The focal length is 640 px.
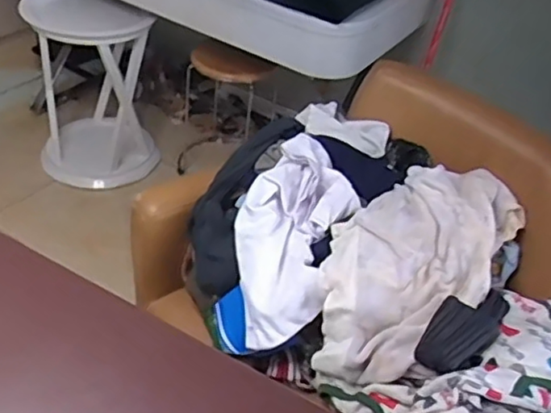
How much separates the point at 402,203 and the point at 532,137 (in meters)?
0.262

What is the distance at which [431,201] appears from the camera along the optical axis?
0.989m

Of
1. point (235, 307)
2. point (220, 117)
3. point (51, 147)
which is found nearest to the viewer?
point (235, 307)

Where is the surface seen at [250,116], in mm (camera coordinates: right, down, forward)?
(-91, -327, 2315)

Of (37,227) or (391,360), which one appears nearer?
(391,360)

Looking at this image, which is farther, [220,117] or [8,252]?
[220,117]

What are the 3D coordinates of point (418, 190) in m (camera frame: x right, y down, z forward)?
(0.223, -0.025, 0.993)

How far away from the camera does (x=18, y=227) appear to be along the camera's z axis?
6.282ft

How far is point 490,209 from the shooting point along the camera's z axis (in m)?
1.024

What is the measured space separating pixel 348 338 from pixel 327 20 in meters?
0.828

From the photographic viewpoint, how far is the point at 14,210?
1.934 meters

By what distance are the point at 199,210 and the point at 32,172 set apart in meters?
1.137

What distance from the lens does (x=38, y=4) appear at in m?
1.799

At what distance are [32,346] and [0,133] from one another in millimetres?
1620

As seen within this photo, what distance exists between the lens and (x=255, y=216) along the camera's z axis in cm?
99.6

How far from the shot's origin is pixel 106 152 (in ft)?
6.859

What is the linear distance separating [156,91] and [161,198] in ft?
4.759

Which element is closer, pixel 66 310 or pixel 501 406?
pixel 66 310

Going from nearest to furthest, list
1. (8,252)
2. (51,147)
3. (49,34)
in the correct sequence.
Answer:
1. (8,252)
2. (49,34)
3. (51,147)

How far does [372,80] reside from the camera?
48.09 inches

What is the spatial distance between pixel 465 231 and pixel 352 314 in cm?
23.1

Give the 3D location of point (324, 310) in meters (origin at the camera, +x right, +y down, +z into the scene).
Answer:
(0.073, 0.154, 0.948)

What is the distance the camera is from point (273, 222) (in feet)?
3.304
